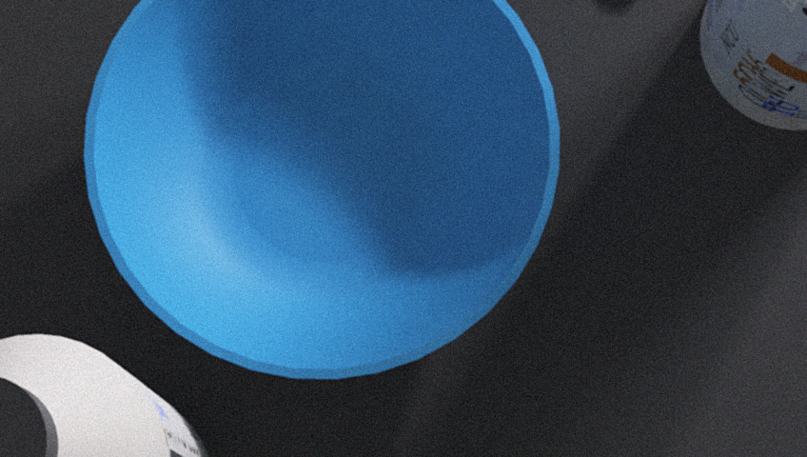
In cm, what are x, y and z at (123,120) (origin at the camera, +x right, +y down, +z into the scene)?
(-8.9, -3.4, 54.5)

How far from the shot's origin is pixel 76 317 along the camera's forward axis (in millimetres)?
562

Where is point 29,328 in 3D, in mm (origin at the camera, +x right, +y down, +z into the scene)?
(-121, 33, 561)

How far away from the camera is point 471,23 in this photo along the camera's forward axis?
0.553 m

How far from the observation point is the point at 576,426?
55.5 cm

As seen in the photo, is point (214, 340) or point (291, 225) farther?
point (291, 225)

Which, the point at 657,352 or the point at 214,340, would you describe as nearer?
the point at 214,340

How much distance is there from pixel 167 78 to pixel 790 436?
0.231 meters

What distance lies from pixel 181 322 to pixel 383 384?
74mm

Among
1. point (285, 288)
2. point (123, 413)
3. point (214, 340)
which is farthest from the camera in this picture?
point (285, 288)

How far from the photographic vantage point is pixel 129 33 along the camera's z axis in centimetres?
54.0

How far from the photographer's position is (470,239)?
552 millimetres

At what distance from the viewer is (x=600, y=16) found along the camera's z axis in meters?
0.583

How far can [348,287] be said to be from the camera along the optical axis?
0.559 metres

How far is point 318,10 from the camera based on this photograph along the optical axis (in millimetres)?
569

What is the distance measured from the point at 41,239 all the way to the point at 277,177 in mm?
80

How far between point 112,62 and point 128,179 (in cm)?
3.7
